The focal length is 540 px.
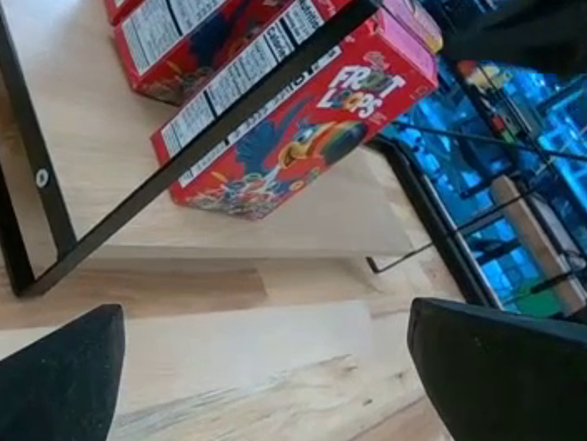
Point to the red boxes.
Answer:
[260,62]

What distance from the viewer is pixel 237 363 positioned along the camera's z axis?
1.007 feet

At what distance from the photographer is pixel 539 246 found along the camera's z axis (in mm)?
1509

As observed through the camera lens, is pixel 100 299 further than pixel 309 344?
No

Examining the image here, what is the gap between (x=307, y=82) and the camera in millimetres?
213

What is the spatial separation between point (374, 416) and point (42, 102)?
308 millimetres

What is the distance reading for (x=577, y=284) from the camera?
4.563 ft

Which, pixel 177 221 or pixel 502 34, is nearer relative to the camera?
pixel 177 221

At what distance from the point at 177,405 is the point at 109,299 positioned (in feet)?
0.201

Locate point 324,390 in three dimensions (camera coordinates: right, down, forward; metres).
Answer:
(0.019, 0.112, 0.361)

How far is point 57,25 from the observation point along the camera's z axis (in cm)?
24.1

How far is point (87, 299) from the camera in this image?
0.240m

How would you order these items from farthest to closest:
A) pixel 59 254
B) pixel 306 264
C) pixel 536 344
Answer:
pixel 306 264, pixel 59 254, pixel 536 344

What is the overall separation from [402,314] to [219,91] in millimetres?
360

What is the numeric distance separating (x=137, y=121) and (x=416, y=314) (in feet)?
0.619

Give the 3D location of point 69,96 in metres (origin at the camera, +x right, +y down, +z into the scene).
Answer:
(-0.097, -0.054, 0.223)

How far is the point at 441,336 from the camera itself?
3.80 inches

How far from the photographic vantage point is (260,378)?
31.6 cm
